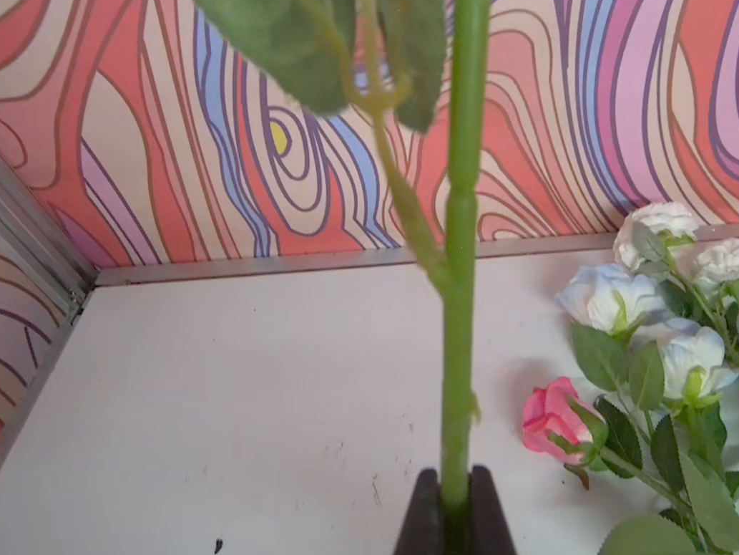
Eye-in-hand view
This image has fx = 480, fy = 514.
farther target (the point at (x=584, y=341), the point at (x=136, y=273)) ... The point at (x=136, y=273)
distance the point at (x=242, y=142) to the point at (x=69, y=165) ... 17.1 centimetres
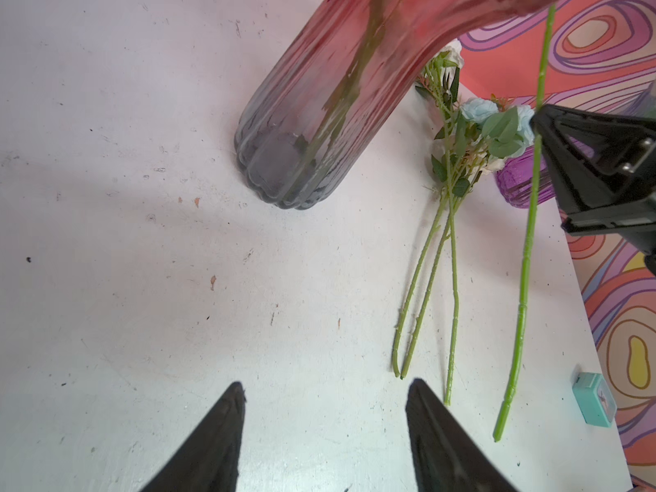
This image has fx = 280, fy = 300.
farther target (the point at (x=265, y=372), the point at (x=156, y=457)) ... The point at (x=265, y=372)
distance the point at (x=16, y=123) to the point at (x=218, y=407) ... 23.1 centimetres
